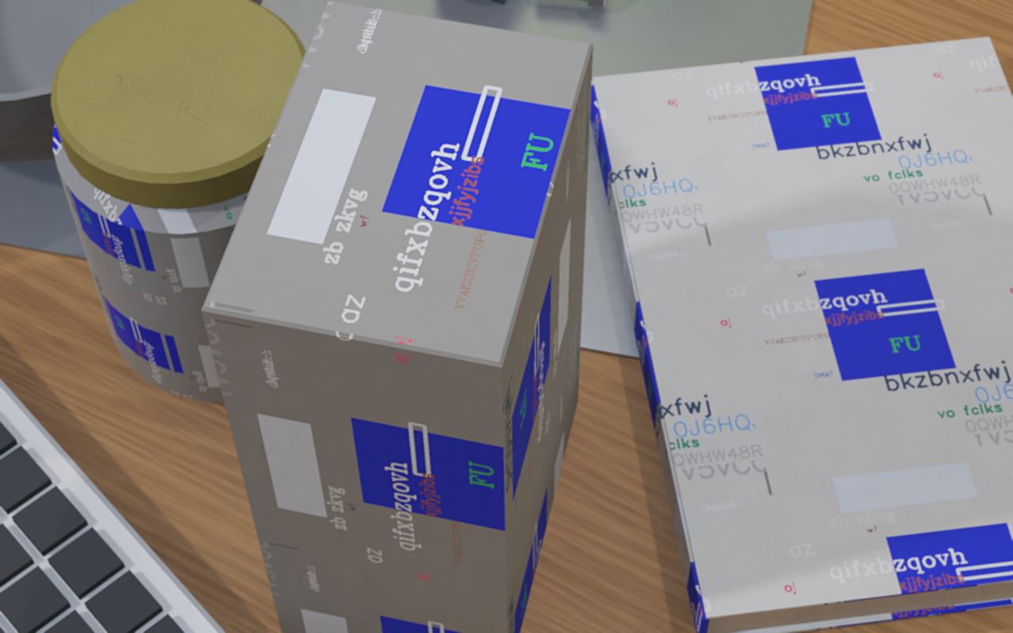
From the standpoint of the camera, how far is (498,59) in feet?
1.480

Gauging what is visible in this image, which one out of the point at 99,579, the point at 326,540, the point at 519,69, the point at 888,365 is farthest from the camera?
the point at 888,365

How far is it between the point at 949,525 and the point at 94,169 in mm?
266

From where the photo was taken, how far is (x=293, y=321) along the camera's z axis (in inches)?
15.99

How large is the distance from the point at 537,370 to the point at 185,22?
0.155m

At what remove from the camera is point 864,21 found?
68.5cm

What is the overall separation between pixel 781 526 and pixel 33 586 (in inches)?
8.61

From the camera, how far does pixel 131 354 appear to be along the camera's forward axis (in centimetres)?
57.9

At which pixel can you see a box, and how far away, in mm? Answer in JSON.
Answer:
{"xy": [408, 321], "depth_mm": 406}

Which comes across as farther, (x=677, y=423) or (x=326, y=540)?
(x=677, y=423)

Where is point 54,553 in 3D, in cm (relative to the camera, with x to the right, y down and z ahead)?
(-13.3, 7.0, 54.2)

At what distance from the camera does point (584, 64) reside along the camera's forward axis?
0.450 m

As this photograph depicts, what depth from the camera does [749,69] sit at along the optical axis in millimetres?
646

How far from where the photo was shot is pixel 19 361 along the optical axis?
0.600 meters

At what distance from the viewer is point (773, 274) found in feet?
1.949

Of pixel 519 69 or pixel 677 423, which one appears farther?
pixel 677 423

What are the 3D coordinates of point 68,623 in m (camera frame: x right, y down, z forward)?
(-0.125, 0.088, 0.525)

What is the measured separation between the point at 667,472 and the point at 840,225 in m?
0.108
